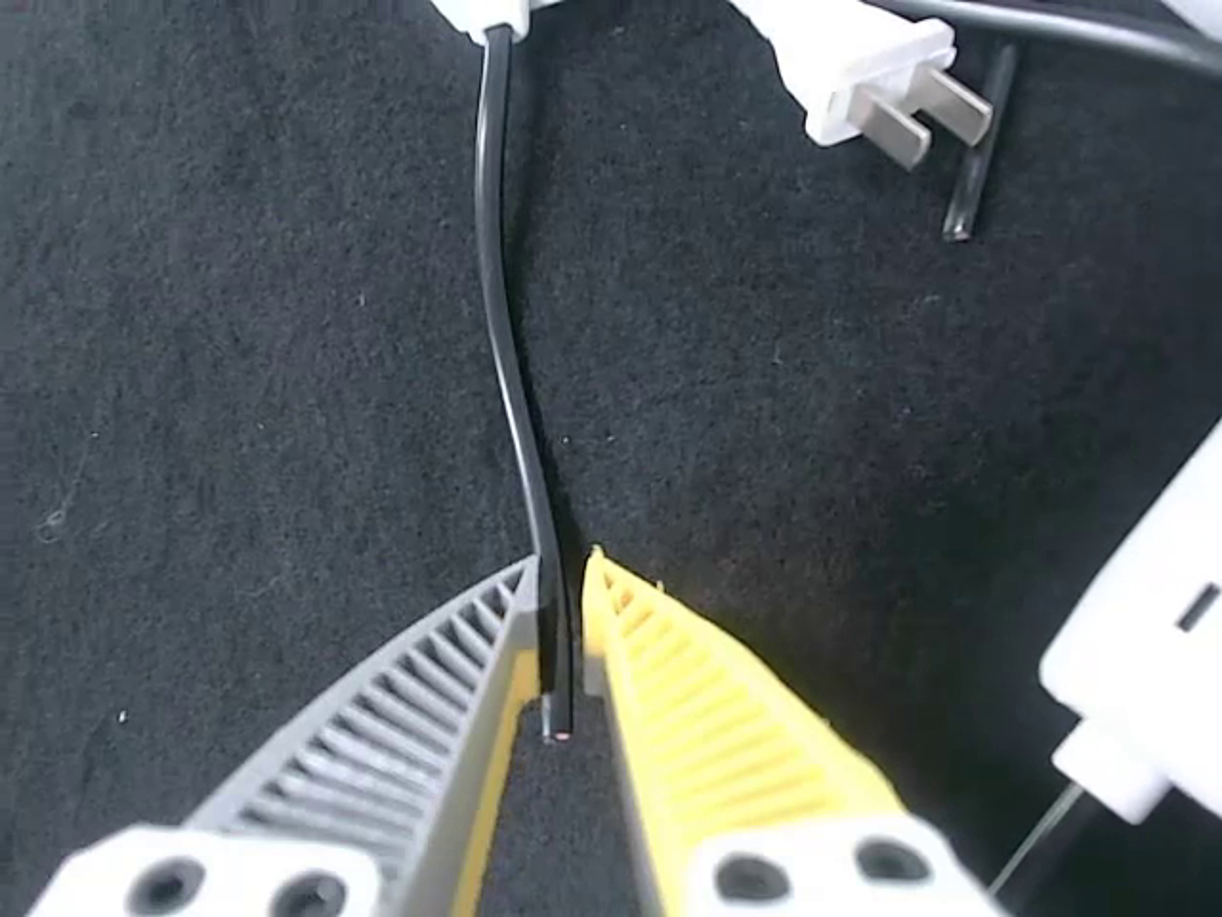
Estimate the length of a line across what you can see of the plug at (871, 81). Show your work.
True span ~ 2.8 cm
Opposite edges: (777, 59), (992, 110)
Apparent span = sqrt((992 - 777)**2 + (110 - 59)**2) = 221 px
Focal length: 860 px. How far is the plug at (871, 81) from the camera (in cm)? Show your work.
Distance from the camera = focal length * true span / apparent span = 860 * 2.8 / 221 = 10.9 cm
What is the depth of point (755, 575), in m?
0.112
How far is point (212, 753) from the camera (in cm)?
14.1
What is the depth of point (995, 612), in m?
0.101
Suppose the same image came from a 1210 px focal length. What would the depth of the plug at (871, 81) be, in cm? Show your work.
Distance from the camera = focal length * true span / apparent span = 1210 * 2.8 / 221 = 15.3 cm
